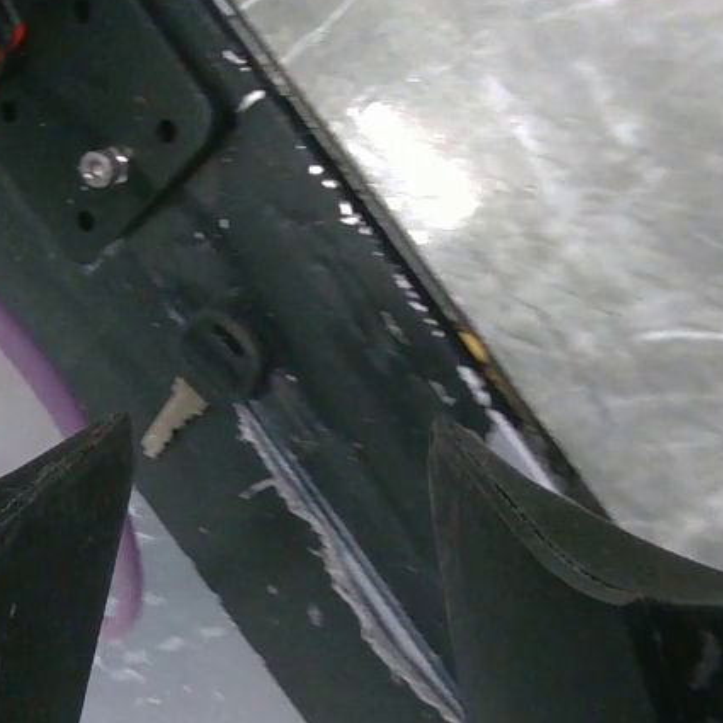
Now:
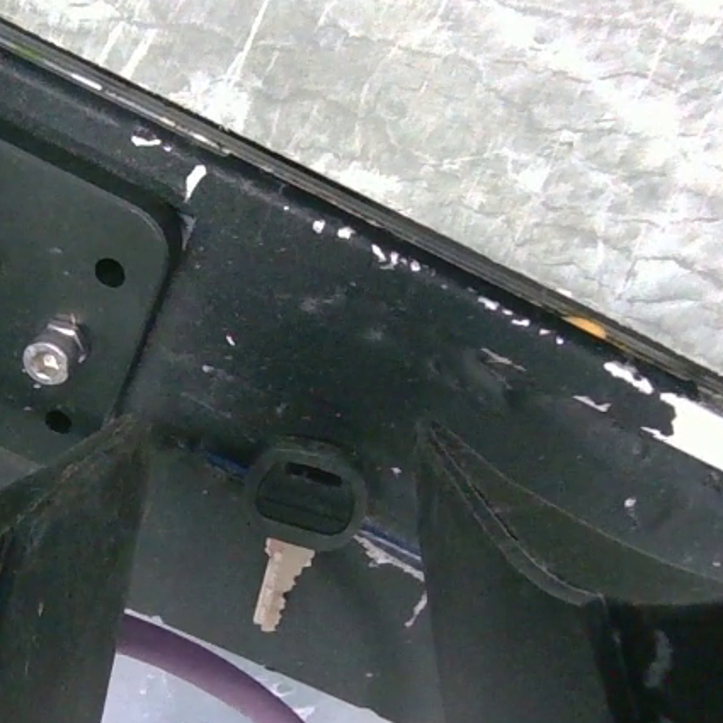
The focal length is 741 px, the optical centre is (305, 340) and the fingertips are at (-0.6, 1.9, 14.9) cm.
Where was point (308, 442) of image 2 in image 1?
[236, 316]
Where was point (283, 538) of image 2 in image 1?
[189, 381]
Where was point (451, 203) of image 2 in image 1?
[407, 195]
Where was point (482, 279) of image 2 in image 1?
[406, 263]
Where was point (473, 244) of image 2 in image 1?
[410, 234]
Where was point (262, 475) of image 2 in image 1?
[195, 323]
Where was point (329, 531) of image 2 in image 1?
[220, 390]
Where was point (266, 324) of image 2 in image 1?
[251, 223]
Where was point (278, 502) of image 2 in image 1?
[196, 350]
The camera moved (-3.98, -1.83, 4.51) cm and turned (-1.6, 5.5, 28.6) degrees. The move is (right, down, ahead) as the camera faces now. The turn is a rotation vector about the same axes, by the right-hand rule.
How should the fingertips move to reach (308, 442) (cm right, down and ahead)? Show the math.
In image 1: (236, 316)
Lens distortion: small
Corrected for the turn = (236, 316) rotated by (1.6, -5.5, -28.6) degrees = (158, 350)
Parallax in x = 158 − 308 = -150 px
Pixels from centre = 158 − 305 = -147 px
Depth = (focal length × move right − pixels from centre × move ahead) ÷ parallax = (741 × (-3.98) − (-147) × 4.51) ÷ (-150) = (-2949.18 − (-662.97)) ÷ (-150) = -2286.21 ÷ (-150) = 15.2 cm
Right of the camera = (x − centre x) × depth ÷ focal length = (308 − 305) × 15.2 ÷ 741 = 0.1 cm
Down from the camera = (y − centre y) × depth ÷ focal length = (442 − 340) × 15.2 ÷ 741 = 2.1 cm
From the fingertips = (right, down, depth) − fingertips = (0.1, 2.1, 15.2) − (-0.6, 1.9, 14.9) = (0.7, 0.2, 0.3) cm
Between the fingers? yes
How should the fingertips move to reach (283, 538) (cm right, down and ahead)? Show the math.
In image 1: (189, 381)
Lens distortion: small
Corrected for the turn = (189, 381) rotated by (1.6, -5.5, -28.6) degrees = (148, 431)
Parallax in x = 148 − 283 = -135 px
Pixels from centre = 148 − 305 = -157 px
Depth = (focal length × move right − pixels from centre × move ahead) ÷ parallax = (741 × (-3.98) − (-157) × 4.51) ÷ (-135) = (-2949.18 − (-708.07)) ÷ (-135) = -2241.11 ÷ (-135) = 16.6 cm
Right of the camera = (x − centre x) × depth ÷ focal length = (283 − 305) × 16.6 ÷ 741 = -0.5 cm
Down from the camera = (y − centre y) × depth ÷ focal length = (538 − 340) × 16.6 ÷ 741 = 4.4 cm
From the fingertips = (right, down, depth) − fingertips = (-0.5, 4.4, 16.6) − (-0.6, 1.9, 14.9) = (0.1, 2.5, 1.7) cm
Between the fingers? no
